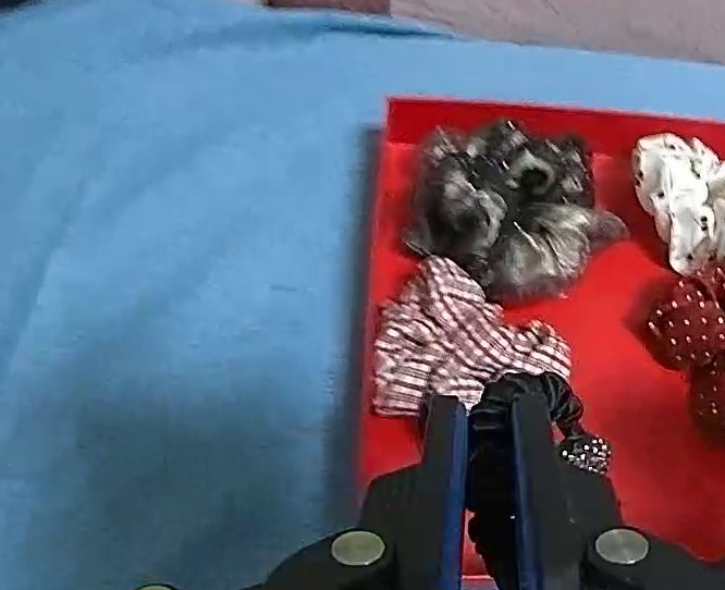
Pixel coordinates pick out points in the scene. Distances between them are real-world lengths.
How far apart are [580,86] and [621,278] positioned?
163 millimetres

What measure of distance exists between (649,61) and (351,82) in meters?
0.217

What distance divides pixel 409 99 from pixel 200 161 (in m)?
0.120

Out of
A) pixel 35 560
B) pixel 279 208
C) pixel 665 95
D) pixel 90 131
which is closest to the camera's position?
pixel 35 560

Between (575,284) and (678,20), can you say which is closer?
(575,284)

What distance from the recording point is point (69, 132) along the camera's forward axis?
36.9 cm

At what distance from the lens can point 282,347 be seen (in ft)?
0.974

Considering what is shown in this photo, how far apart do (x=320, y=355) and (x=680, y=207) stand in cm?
18.2

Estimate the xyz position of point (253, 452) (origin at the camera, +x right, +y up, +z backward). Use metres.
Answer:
(-0.046, -0.064, -0.269)

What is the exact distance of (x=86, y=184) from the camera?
348mm

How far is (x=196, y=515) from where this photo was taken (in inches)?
9.98

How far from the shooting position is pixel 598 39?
1.449 feet

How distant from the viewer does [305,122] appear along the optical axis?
0.380 metres

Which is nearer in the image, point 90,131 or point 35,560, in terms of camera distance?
point 35,560

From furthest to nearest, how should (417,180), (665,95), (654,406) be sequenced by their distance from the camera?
(665,95) > (417,180) > (654,406)

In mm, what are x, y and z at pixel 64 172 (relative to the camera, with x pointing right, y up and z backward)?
(-173, 65, -352)

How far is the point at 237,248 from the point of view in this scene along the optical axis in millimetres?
327

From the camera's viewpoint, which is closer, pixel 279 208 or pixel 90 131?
pixel 279 208

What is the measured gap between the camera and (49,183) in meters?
0.348

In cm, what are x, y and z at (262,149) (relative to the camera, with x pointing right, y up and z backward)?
(-5.7, 7.9, -36.5)

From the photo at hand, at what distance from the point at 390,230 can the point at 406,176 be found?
3.6cm

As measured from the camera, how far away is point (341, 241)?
329 millimetres

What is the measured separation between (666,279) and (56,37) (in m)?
0.418
